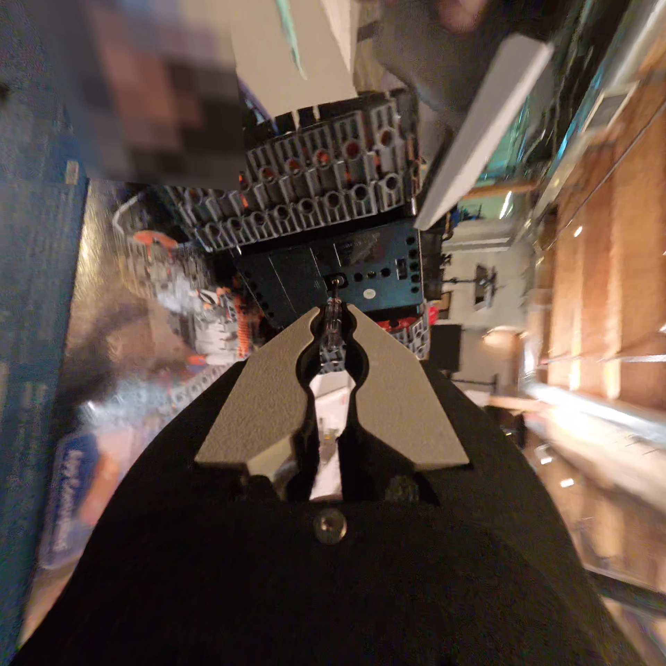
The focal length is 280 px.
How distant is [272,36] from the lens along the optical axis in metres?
0.304

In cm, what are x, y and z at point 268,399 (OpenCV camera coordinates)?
(-1.8, 1.9, 7.9)

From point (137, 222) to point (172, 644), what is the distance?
15.4 cm

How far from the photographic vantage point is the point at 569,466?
4.969 m

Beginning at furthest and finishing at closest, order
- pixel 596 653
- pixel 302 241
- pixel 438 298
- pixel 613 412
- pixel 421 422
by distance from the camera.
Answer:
pixel 438 298 > pixel 613 412 > pixel 302 241 > pixel 421 422 > pixel 596 653

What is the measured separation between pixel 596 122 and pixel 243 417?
18.973 feet

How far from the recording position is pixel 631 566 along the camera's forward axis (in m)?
3.170

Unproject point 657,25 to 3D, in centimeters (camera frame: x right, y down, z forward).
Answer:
(317.0, -301.0, 273.2)

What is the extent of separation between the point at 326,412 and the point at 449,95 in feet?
1.473

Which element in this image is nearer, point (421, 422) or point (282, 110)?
point (421, 422)

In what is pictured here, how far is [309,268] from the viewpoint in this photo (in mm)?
159

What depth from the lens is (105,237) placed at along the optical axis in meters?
0.123

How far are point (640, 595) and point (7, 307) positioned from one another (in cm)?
107.4

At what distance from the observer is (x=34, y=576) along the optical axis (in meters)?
0.108

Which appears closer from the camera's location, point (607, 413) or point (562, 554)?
point (562, 554)

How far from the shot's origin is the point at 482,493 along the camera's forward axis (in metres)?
0.058

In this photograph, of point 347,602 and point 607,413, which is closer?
point 347,602

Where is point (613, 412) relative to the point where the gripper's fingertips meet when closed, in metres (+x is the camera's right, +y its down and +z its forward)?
(2.798, 0.810, 2.639)

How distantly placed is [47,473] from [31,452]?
1.0 cm

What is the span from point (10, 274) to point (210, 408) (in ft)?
0.379

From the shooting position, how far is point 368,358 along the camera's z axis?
95 millimetres

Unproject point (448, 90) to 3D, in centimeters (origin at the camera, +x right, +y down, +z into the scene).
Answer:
(4.4, -9.3, 10.7)

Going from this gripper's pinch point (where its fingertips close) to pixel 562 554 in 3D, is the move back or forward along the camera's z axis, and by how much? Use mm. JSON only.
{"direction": "back", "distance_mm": 103}

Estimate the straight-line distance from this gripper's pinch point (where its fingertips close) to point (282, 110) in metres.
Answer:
0.310

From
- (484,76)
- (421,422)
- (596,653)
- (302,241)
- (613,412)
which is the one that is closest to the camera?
(596,653)

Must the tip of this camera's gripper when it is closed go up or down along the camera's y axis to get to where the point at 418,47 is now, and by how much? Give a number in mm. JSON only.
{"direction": "up", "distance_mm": 92}

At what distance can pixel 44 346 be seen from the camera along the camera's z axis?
0.368ft
